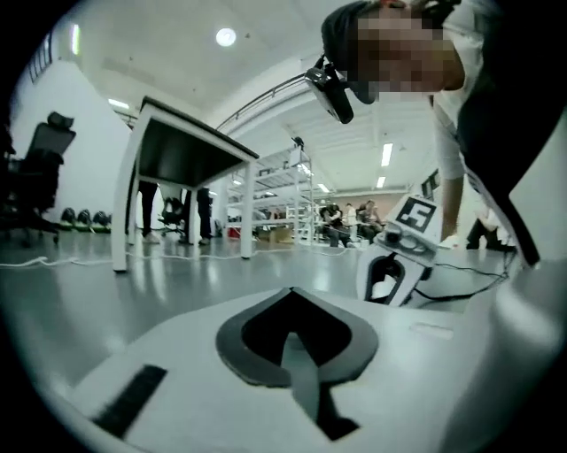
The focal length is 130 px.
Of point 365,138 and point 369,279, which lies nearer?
point 369,279

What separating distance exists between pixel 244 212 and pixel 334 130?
2770 mm

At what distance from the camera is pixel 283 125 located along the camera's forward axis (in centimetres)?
225.4

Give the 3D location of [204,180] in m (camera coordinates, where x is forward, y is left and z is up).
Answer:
(1.090, 0.762, 0.415)

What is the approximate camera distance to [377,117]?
1.710m

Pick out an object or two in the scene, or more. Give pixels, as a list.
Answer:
- white-legged table [182,149]

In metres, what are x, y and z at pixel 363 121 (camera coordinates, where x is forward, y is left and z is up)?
(2.000, -1.494, 2.011)

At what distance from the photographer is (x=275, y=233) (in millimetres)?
2027

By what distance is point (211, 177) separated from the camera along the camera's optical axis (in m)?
1.038

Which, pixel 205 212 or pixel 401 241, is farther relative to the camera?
pixel 205 212

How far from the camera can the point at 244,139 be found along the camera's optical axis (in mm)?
2658

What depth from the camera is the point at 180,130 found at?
45.3 centimetres

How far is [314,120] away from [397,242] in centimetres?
276.7

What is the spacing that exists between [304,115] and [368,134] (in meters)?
1.493

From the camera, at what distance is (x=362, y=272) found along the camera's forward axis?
8.14 inches

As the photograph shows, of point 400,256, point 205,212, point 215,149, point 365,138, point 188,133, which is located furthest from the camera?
point 365,138

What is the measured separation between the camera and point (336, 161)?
3.568 metres

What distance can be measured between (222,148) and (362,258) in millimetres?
811
